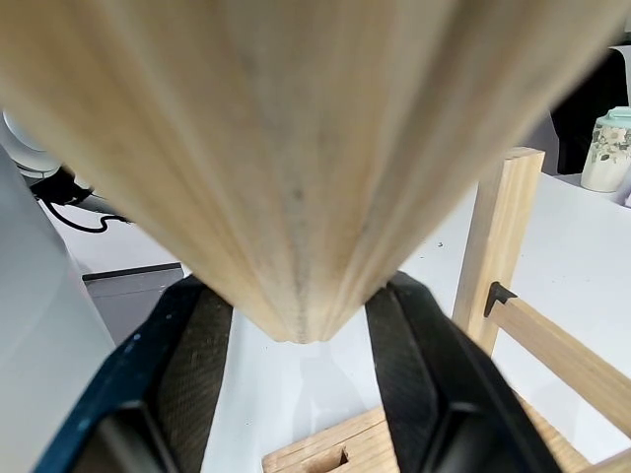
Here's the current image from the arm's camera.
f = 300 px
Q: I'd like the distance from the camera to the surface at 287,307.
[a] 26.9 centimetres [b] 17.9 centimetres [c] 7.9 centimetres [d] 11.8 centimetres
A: c
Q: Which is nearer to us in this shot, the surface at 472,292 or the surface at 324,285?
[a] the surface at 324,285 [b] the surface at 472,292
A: a
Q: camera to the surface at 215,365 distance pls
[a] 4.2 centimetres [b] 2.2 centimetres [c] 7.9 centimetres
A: c
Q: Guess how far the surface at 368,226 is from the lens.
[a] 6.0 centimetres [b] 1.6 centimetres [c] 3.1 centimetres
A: a
